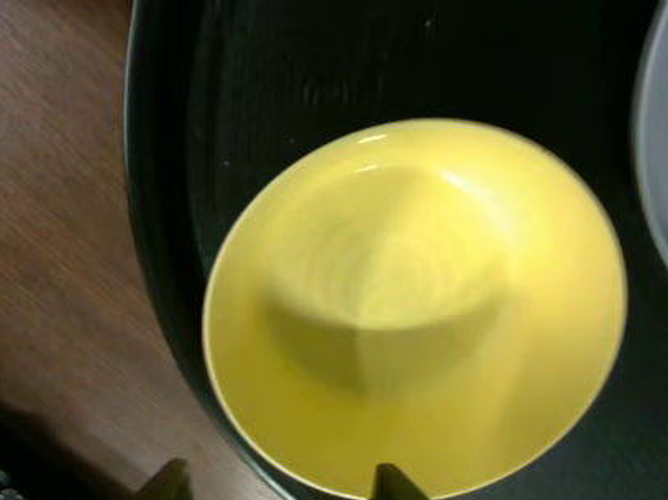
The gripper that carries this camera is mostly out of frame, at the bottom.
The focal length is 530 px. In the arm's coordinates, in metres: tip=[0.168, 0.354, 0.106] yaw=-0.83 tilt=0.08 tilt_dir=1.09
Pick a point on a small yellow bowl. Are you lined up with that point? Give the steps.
Small yellow bowl: pixel (416, 317)
Where the gripper would land: (287, 289)
Gap right in the picture ≈ 0.048 m
Gap up in the picture ≈ -0.010 m
Picture right, in the arm's axes = (cos(yaw), sin(yaw)) = (cos(-0.83), sin(-0.83)) = (0.675, -0.738)
Picture up, in the arm's axes = (-sin(yaw), cos(yaw)) = (0.738, 0.675)
Move = gap right * picture right + gap up * picture up = 0.048 * (0.675, -0.738) + (-0.010) * (0.738, 0.675) = (0.025, -0.042) m
Goal = tip + move = (0.168, 0.354) + (0.025, -0.042) = (0.193, 0.312) m
Length of the move = sqrt(0.025^2 + (-0.042)^2) = 0.049 m
Lined up (within 0.02 m)? 0.049 >= 0.02, so no
